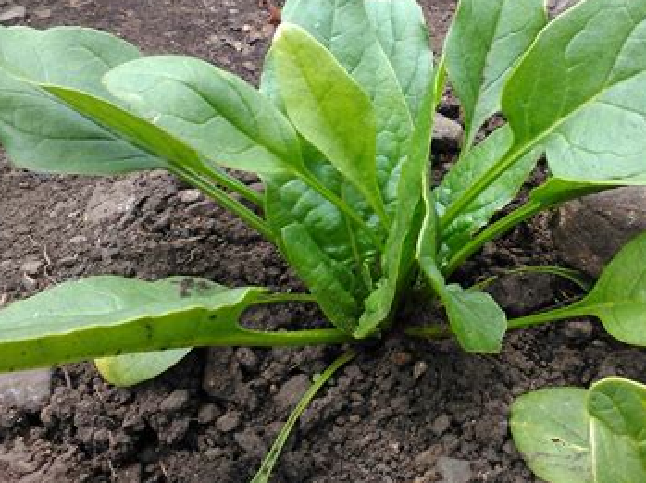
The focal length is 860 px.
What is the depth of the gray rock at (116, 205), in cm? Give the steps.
Edge pixels: (85, 208), (143, 195)
Real size ≈ 2.2 cm
Size in pixels = √((143 - 85)² + (208 - 195)²) = 59 px
Distance = focal length × real size / size in pixels = 860 × 2.2 / 59 = 32.1 cm
